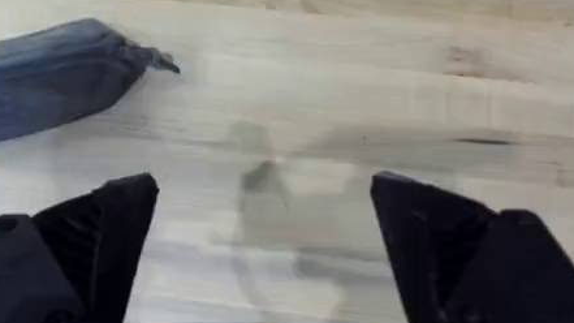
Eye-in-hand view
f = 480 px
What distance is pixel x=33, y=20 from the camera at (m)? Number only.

0.448

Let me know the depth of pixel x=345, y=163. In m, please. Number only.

0.444

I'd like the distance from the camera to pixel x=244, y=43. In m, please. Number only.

0.445

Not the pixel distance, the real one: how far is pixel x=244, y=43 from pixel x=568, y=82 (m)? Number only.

0.295

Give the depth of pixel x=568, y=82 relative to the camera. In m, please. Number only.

0.441

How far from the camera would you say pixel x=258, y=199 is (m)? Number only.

0.446

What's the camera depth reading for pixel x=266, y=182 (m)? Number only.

0.445

